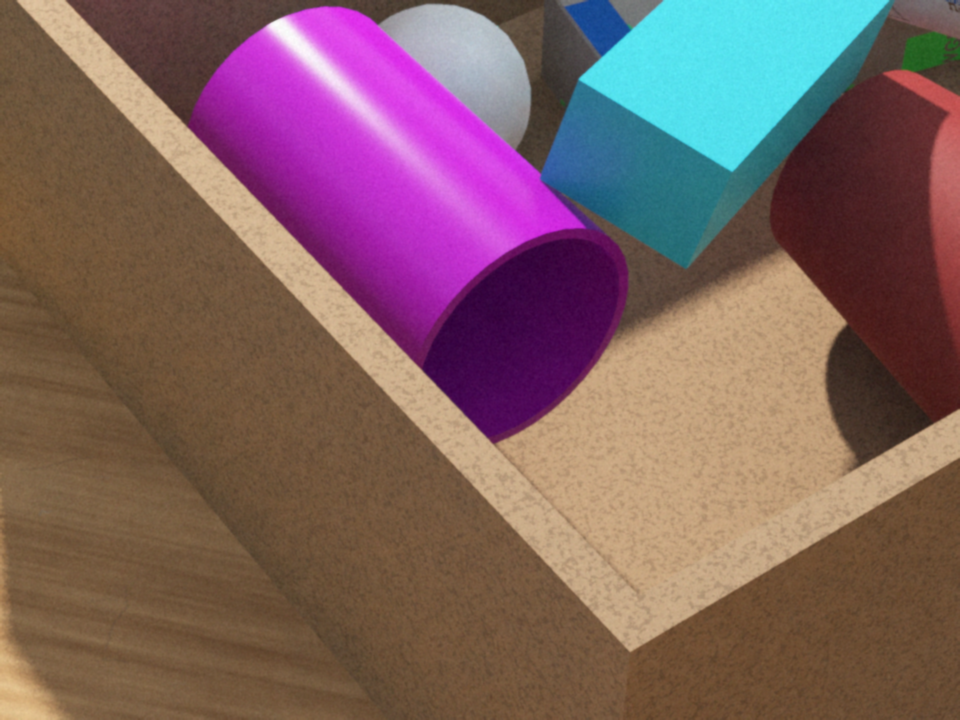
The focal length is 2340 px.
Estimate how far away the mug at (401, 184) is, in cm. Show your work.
Real size ≈ 12.3 cm
Edges: (256, 34), (586, 376)
Size in pixels = √((586 - 256)² + (376 - 34)²) = 475 px
Depth = focal length · real size / size in pixels = 2340 · 12.3 / 475 = 60.6 cm
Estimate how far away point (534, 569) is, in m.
0.47
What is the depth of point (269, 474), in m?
0.58
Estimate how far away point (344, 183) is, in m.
0.57
